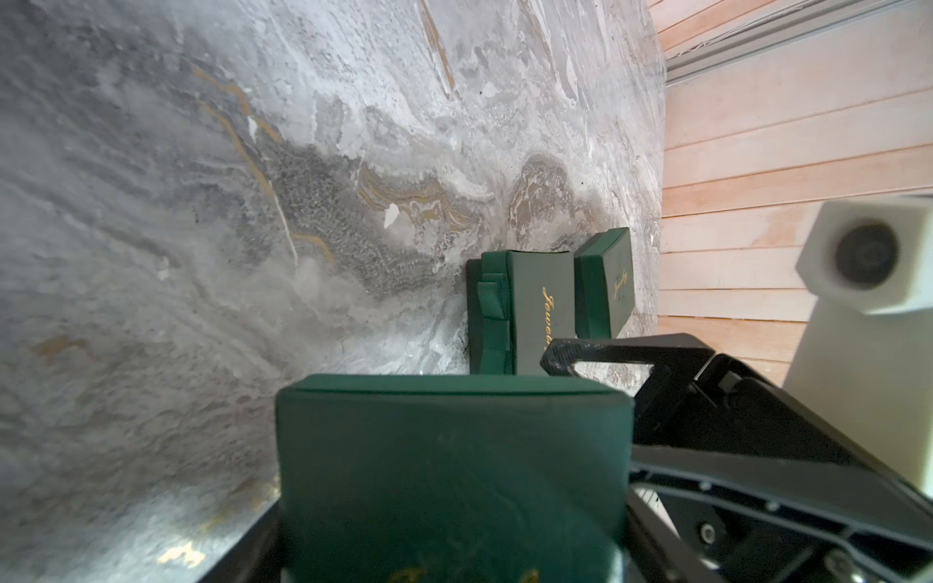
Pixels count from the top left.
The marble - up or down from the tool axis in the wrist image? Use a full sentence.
To be aimed dead at the marble, I should move in my camera view up.
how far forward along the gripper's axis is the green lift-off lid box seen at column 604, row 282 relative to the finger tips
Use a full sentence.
The forward offset of the green lift-off lid box seen at column 604, row 282 from the gripper's fingertips along the tool axis is 19.7 cm.
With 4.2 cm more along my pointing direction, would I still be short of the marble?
Yes.
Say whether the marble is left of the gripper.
Yes.
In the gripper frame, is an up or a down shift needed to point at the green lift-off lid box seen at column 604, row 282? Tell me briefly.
It's down in the gripper's frame.
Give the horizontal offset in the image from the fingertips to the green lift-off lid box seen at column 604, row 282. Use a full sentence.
The off-center distance of the green lift-off lid box seen at column 604, row 282 from the gripper centerline is 12.7 cm right.
